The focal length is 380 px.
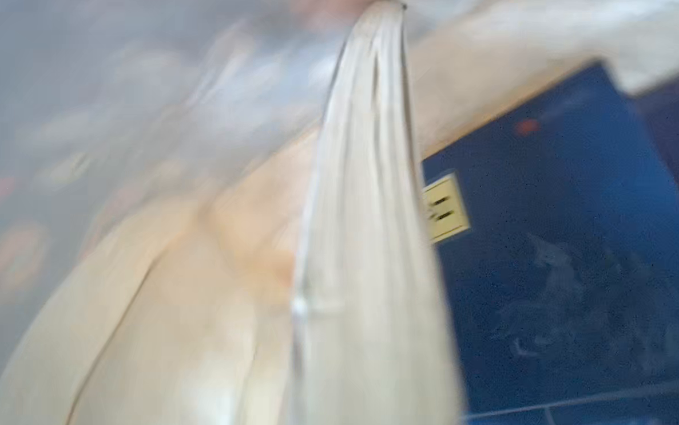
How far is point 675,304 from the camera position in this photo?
8.9 cm

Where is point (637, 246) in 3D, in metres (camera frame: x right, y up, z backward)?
(0.074, -0.008, -0.095)

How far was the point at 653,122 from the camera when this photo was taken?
102 millimetres

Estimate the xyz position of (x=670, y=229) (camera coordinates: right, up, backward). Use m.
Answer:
(0.079, -0.004, -0.093)

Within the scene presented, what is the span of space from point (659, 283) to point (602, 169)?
0.03 m

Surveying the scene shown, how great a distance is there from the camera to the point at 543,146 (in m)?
0.11

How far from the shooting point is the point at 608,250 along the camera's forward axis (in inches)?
3.88

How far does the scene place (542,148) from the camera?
0.371 feet

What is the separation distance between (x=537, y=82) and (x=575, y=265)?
51mm

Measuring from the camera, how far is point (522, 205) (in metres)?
0.11

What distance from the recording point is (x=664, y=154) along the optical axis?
9.8cm

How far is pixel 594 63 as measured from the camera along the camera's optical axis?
0.11 m

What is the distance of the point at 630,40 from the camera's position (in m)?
0.11

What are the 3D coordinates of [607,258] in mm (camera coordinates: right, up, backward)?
(68, -11, -98)

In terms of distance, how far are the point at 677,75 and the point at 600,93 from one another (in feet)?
0.06
